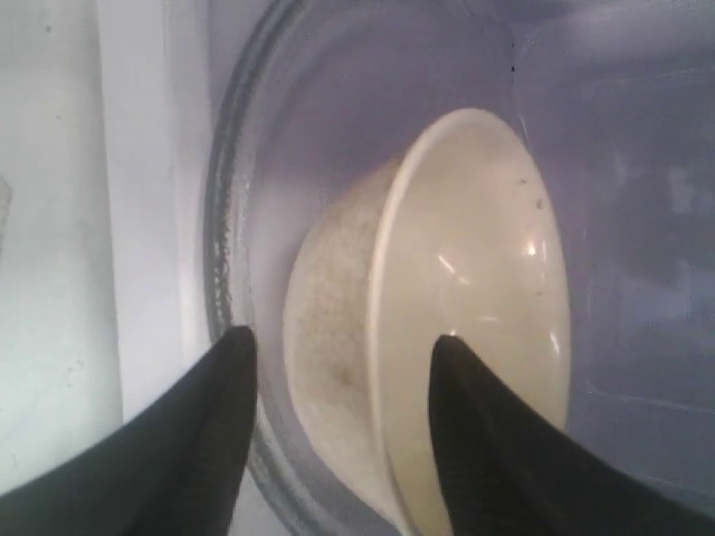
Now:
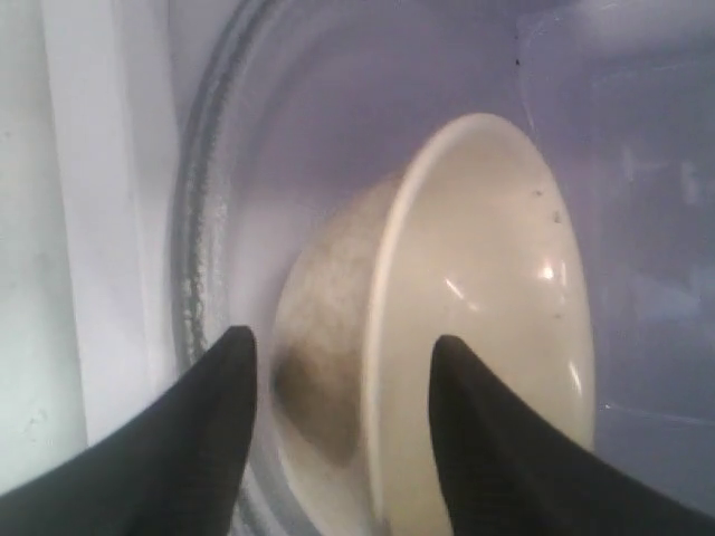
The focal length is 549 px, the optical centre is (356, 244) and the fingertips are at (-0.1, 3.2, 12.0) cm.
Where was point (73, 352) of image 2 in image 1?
[110, 313]
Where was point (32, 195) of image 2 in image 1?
[77, 169]
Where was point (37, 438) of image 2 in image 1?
[74, 384]
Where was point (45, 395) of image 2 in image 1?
[82, 348]
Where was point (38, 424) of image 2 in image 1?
[75, 372]
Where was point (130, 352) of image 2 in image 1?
[164, 307]
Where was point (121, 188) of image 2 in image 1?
[162, 161]
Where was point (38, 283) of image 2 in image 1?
[79, 247]
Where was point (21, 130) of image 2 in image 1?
[69, 111]
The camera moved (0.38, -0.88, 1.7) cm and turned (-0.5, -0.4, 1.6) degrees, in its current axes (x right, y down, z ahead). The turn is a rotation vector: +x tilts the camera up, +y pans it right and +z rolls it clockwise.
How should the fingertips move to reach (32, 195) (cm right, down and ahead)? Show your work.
In image 1: (77, 169)
Lens distortion: small
Without the rotation = (77, 169) rotated by (0.5, 0.4, -1.6) degrees = (79, 172)
Parallax in x = 79 - 32 = 47 px
Pixels from centre = 79 - 356 = -277 px
Depth = (focal length * move right - pixels from centre * move ahead) / parallax = (549 * 0.38 - (-277) * 1.7) / 47 = (208.62 - (-470.9)) / 47 = 679.52 / 47 = 14.5 cm
Right of the camera: about -8.4 cm
Down from the camera: about -1.3 cm
From the fingertips = (right, down, depth) - fingertips = (-8.4, -1.3, 14.5) - (-0.1, 3.2, 12.0) = (-8.3, -4.5, 2.5) cm
If I closed now, would that point be between the fingertips? no
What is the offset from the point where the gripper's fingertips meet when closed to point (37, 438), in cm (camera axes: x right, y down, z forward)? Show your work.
In image 1: (74, 384)
Lens distortion: small
Without the rotation = (74, 384) rotated by (0.5, 0.4, -1.6) degrees = (83, 386)
Parallax in y = 386 - 438 = -52 px
Pixels from centre = 386 - 244 = 142 px
Depth = (focal length * move down - pixels from centre * move ahead) / parallax = (549 * (-0.88) - 142 * 1.7) / (-52) = (-483.12 - 241.4) / (-52) = -724.52 / (-52) = 13.9 cm
Right of the camera = (x - centre x) * depth / focal length = (37 - 356) * 13.9 / 549 = -8.1 cm
Down from the camera = (y - centre y) * depth / focal length = (438 - 244) * 13.9 / 549 = 4.9 cm
From the fingertips = (right, down, depth) - fingertips = (-8.1, 4.9, 13.9) - (-0.1, 3.2, 12.0) = (-8.0, 1.7, 1.9) cm
If I closed now, would that point be between the fingertips? no
